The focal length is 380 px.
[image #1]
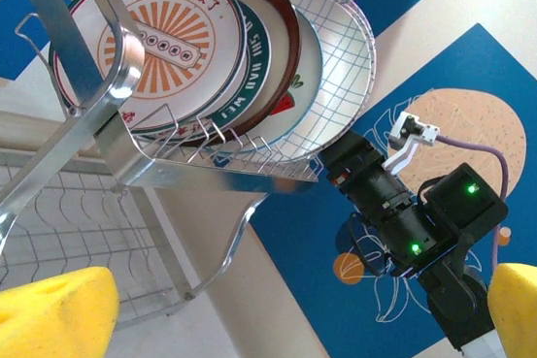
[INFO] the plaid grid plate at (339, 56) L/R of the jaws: right
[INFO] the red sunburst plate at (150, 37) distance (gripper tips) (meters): 0.328
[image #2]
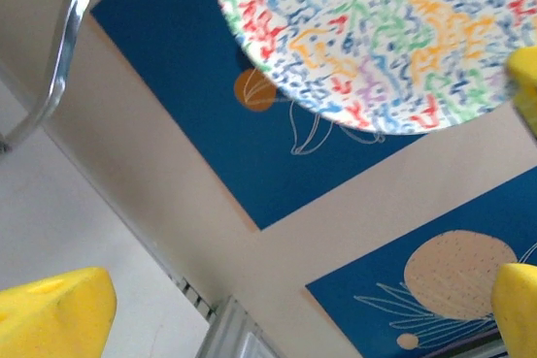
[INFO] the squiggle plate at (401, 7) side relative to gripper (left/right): right
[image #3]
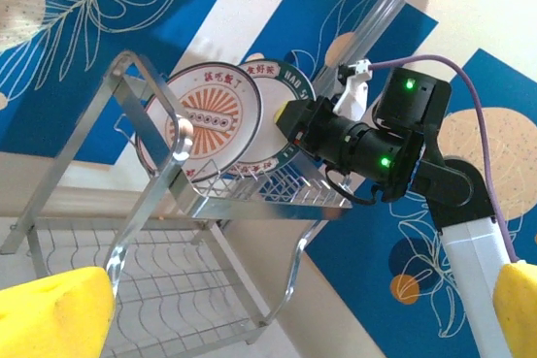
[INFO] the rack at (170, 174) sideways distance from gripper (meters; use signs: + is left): +0.139
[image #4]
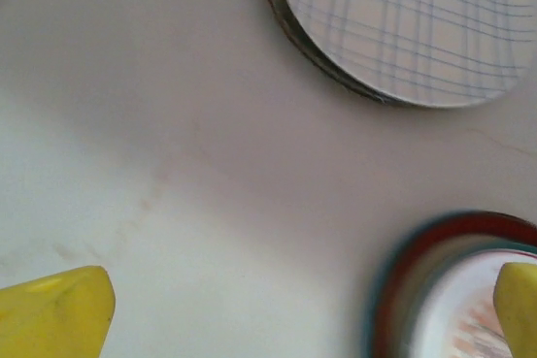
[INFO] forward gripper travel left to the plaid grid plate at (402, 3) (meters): 0.305
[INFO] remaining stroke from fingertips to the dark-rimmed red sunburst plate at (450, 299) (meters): 0.117
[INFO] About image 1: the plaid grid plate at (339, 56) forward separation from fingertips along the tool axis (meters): 0.422
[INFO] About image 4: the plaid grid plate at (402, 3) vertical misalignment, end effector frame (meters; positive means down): -0.036
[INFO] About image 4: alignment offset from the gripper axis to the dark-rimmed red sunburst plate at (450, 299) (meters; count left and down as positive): (-0.103, +0.135)
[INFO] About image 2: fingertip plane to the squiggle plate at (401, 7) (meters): 0.200
